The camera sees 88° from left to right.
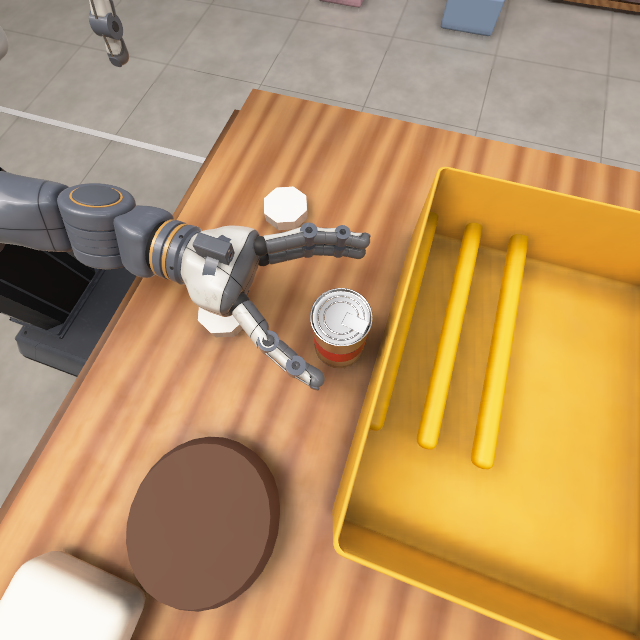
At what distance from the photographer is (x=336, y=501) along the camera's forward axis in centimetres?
32.8

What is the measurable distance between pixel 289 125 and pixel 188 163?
1.370m

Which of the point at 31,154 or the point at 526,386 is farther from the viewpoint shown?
the point at 31,154

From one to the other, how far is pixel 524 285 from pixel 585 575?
1.031 ft

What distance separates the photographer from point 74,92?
1.890 meters

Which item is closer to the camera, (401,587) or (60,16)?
(401,587)

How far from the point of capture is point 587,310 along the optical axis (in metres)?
0.419

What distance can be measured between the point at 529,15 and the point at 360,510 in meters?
2.895

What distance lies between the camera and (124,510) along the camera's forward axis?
0.362 meters

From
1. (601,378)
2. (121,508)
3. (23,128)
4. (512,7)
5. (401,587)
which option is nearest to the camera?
(401,587)

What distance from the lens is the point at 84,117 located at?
1.819m

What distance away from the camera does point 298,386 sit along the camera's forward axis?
40.3 cm

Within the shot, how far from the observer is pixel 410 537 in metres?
0.340

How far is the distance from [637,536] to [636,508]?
0.026 meters

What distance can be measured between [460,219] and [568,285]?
167mm

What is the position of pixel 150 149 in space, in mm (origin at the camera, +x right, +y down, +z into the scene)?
(-877, -882, 1717)

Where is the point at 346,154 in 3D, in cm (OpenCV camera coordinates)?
(4.2, -26.2, 52.7)

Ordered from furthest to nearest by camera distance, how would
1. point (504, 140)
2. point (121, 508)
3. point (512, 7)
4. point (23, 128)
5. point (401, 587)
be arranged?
point (512, 7) → point (23, 128) → point (504, 140) → point (121, 508) → point (401, 587)

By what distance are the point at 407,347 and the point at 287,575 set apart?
276 mm

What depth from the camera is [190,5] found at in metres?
2.141

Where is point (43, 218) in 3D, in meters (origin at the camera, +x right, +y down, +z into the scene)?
(-0.254, -0.093, 0.306)

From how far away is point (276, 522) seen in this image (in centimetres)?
31.9

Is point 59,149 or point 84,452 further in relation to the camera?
point 59,149
